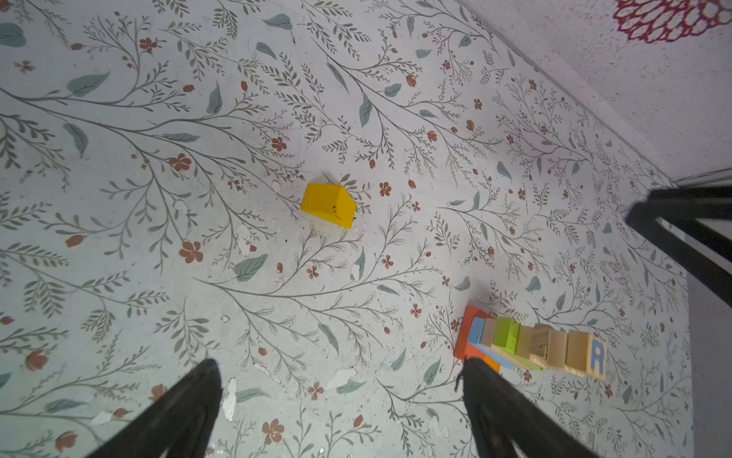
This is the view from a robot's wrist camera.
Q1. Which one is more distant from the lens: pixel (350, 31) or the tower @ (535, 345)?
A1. pixel (350, 31)

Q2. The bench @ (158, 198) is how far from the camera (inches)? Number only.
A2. 8.7

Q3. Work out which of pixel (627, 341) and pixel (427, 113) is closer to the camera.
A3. pixel (427, 113)

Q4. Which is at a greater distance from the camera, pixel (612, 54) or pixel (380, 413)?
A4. pixel (612, 54)

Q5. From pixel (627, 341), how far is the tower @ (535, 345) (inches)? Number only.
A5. 14.0

